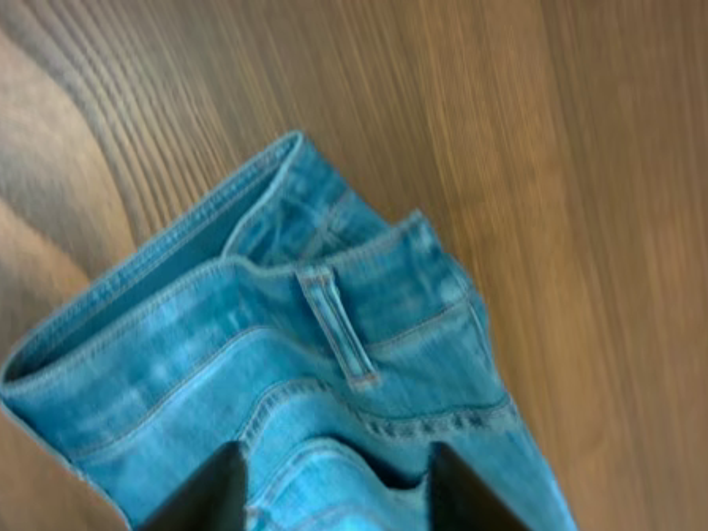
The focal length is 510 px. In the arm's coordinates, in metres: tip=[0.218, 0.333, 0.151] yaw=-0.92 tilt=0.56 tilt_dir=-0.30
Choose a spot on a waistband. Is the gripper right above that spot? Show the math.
Waistband: pixel (204, 289)
Going straight down, the gripper lands at: (183, 316)
Offset right in the picture ≈ 0.010 m
Offset up in the picture ≈ 0.012 m
Picture right, in the arm's axes = (cos(yaw), sin(yaw)) = (cos(-0.92), sin(-0.92)) = (0.606, -0.796)
Picture up, in the arm's axes = (-sin(yaw), cos(yaw)) = (0.796, 0.606)
Move = offset right · picture right + offset up · picture up = 0.010 · (0.606, -0.796) + 0.012 · (0.796, 0.606) = (0.016, -0.001) m
New position = tip + move = (0.218, 0.333) + (0.016, -0.001) = (0.234, 0.332) m
Length of the move = √(0.016² + (-0.001)²) = 0.016 m
Lined up (within 0.02 m)? 0.016 < 0.02, so yes
